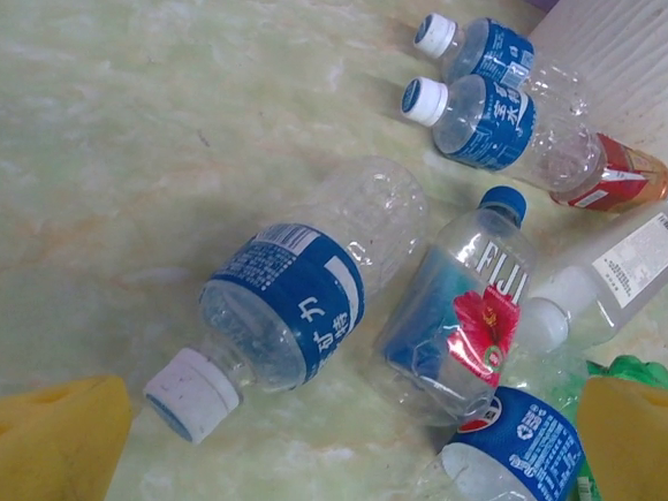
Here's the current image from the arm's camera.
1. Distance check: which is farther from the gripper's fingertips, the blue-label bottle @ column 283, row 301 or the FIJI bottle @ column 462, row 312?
The FIJI bottle
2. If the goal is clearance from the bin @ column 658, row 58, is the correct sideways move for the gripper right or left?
Left
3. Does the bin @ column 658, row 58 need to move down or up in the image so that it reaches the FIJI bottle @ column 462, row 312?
Down
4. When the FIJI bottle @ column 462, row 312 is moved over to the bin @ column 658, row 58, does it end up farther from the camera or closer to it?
Farther
